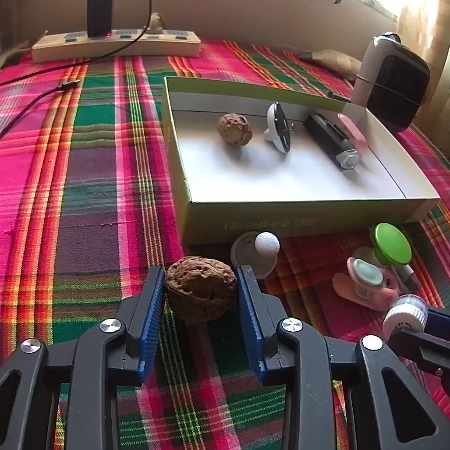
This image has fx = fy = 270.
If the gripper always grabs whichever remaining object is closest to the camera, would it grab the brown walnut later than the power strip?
no

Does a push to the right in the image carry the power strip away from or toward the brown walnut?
toward

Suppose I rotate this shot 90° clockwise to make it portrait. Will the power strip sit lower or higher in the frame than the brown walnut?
higher

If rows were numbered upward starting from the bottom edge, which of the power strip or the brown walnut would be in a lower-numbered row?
the brown walnut

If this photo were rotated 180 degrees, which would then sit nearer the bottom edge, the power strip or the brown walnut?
the power strip

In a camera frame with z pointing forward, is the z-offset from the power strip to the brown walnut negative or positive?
negative

